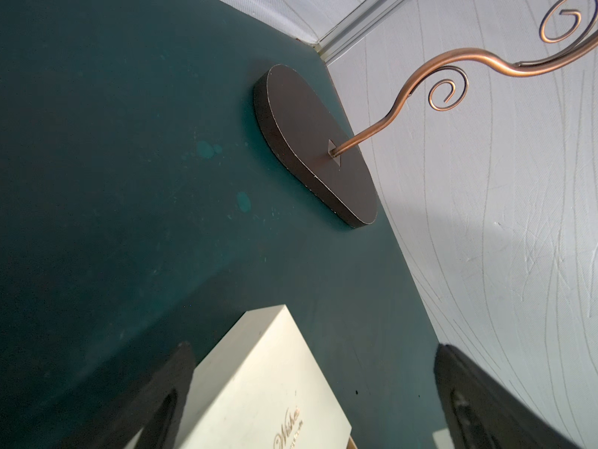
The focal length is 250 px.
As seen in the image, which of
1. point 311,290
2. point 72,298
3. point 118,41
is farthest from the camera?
point 311,290

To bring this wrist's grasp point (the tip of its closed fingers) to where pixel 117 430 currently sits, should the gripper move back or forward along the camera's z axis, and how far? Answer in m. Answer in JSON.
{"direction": "back", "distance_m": 0.032}

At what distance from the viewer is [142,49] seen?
0.159 m

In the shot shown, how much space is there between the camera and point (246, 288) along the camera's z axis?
0.555ft

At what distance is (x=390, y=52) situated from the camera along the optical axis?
424mm

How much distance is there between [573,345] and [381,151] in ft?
1.455

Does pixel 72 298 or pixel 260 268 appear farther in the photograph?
pixel 260 268

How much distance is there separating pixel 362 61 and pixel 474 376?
0.502 meters

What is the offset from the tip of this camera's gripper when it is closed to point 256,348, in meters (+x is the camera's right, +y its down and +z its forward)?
(-0.027, 0.006, 0.024)

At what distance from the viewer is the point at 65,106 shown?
0.398ft

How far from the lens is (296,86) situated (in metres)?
0.272

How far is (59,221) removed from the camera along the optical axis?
0.359ft

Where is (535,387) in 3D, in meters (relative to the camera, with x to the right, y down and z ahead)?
(0.435, 0.280, 0.434)

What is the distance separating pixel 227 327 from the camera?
0.498 feet

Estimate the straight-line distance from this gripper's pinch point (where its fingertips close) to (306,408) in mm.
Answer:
51

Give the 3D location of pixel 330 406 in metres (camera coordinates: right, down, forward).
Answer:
(0.019, 0.096, 0.143)

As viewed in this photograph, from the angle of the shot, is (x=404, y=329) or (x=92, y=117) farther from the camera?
(x=404, y=329)

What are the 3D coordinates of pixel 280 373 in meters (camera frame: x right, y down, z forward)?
(-0.008, 0.067, 0.123)

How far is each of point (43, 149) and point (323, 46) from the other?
1.495 feet

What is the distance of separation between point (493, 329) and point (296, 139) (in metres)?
0.494

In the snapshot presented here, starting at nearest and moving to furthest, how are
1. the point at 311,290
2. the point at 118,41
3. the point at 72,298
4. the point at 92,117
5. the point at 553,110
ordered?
the point at 72,298
the point at 92,117
the point at 118,41
the point at 311,290
the point at 553,110

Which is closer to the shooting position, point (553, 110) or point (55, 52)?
point (55, 52)

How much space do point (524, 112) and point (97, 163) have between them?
0.505 m

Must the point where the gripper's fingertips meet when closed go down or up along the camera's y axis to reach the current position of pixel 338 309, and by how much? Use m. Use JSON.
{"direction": "down", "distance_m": 0.028}

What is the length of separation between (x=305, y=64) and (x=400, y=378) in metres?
0.409

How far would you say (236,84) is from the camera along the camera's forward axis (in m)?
0.218

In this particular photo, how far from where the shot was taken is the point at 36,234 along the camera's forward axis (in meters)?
0.104
